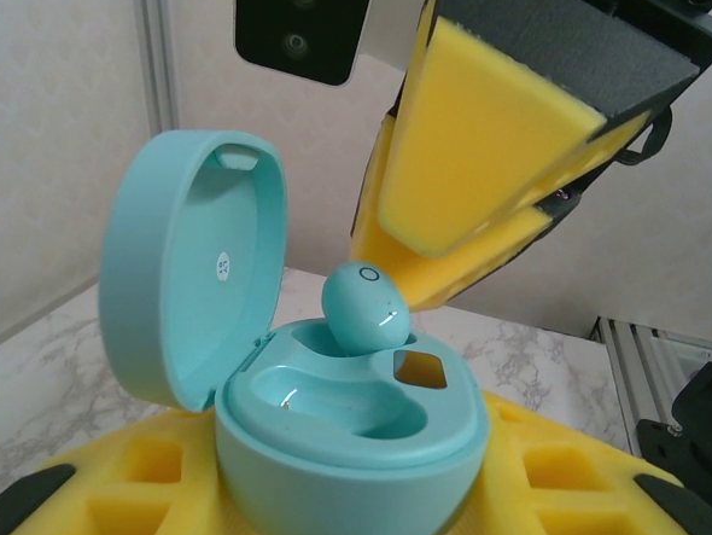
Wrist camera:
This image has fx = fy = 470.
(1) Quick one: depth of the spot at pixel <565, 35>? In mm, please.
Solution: 89 mm
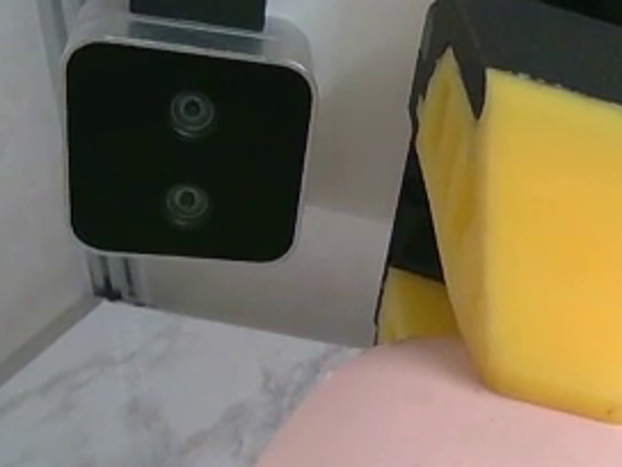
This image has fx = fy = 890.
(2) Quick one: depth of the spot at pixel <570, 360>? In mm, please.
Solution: 81 mm
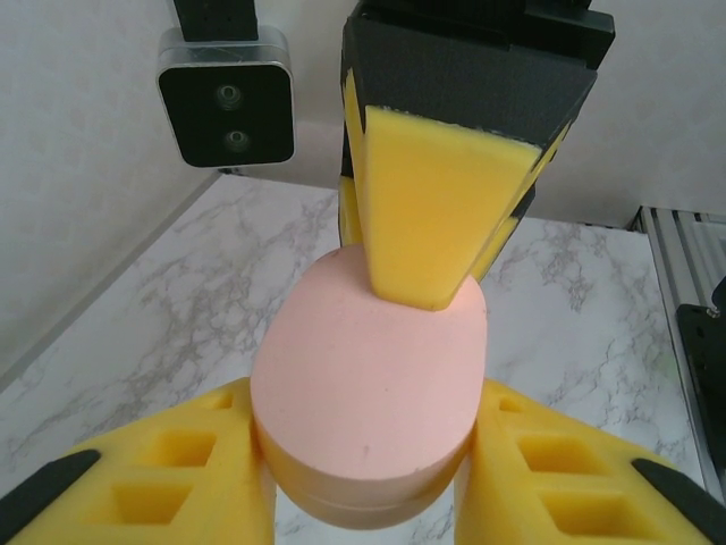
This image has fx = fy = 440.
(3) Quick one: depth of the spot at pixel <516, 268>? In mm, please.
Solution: 593 mm
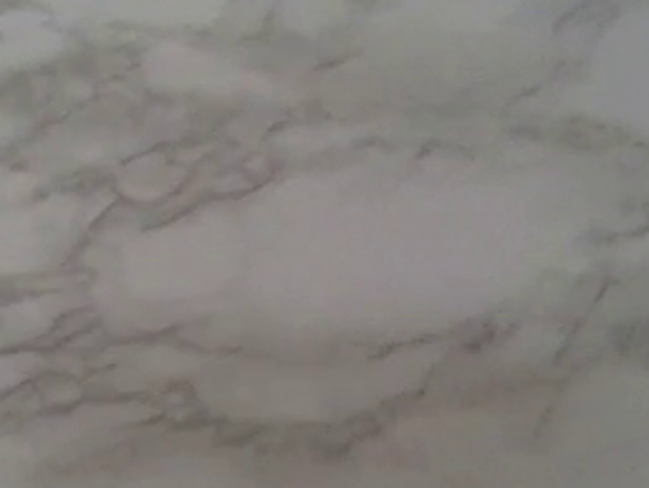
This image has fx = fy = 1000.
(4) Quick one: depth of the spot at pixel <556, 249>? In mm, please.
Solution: 253 mm
